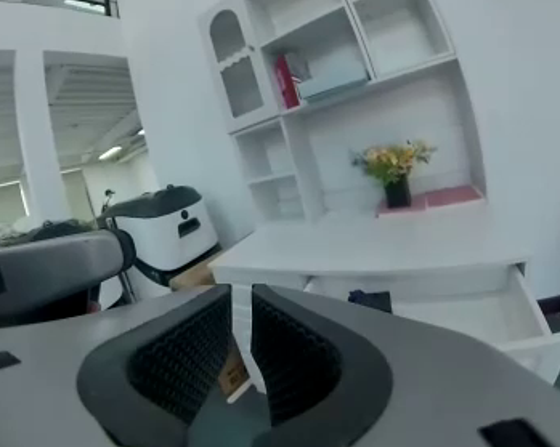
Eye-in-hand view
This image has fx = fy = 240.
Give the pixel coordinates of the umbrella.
no umbrella visible
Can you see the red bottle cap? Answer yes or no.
no
In the actual world, the spot at pixel (x=58, y=173) is how far from the flower pot at (x=393, y=169), in centimetres? No need to be exact. Don't use digits.
one hundred ninety-one centimetres
